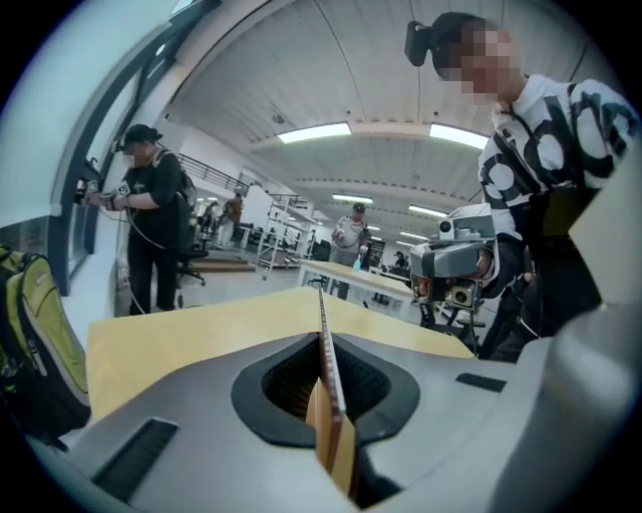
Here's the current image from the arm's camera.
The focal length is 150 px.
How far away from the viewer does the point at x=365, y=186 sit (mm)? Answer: 3647
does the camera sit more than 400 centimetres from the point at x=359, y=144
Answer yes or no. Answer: No.
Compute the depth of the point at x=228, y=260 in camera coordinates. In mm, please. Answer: 2946
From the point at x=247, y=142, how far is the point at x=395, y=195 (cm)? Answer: 376.3
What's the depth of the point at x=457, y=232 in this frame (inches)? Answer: 6.9
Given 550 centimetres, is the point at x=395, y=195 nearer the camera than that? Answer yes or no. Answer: Yes.
